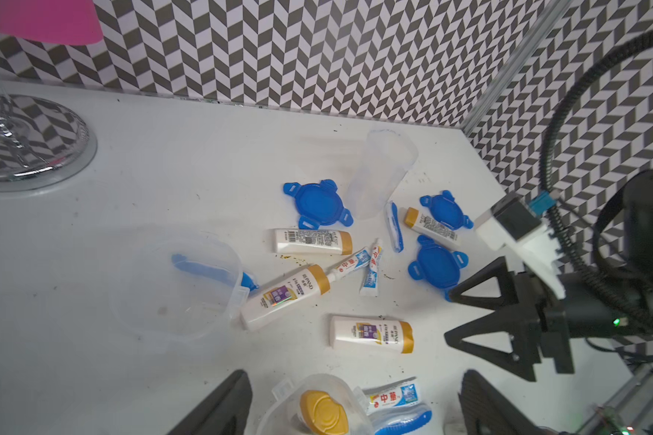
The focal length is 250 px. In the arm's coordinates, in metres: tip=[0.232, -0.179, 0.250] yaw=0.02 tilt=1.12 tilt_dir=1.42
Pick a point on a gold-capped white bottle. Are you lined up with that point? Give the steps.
Gold-capped white bottle: pixel (323, 414)
Spot straight below the gripper: (274, 411)
Error right in the image ≈ 0.024 m
Error up in the image ≈ -0.006 m
Image right, in the arm's axes = (cos(yaw), sin(yaw)) = (cos(0.02), sin(0.02)) = (1.000, 0.020)
Image up, in the arm's axes = (-sin(yaw), cos(yaw)) = (-0.020, 1.000)
Move = error right · image right + error up · image up = 0.024 · (1.000, 0.020) + (-0.006) · (-0.020, 1.000) = (0.024, -0.006) m
New position = tip + move = (0.232, -0.179) + (0.024, -0.006) = (0.256, -0.185) m
Length of the move = √(0.024² + (-0.006)²) = 0.025 m
Lined up (within 0.02 m)? 0.025 ≥ 0.02, so no
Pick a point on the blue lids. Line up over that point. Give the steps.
Blue lids: pixel (316, 204)
Spot straight below the gripper: (274, 411)
Error right in the image ≈ 0.028 m
Error up in the image ≈ 0.287 m
Image right, in the arm's axes = (cos(yaw), sin(yaw)) = (cos(0.02), sin(0.02)) = (1.000, 0.020)
Image up, in the arm's axes = (-sin(yaw), cos(yaw)) = (-0.020, 1.000)
Move = error right · image right + error up · image up = 0.028 · (1.000, 0.020) + 0.287 · (-0.020, 1.000) = (0.022, 0.288) m
New position = tip + move = (0.232, -0.179) + (0.022, 0.288) = (0.254, 0.109) m
Length of the move = √(0.022² + 0.288²) = 0.289 m
Lined up to begin with (within 0.02 m)? 0.289 ≥ 0.02, so no
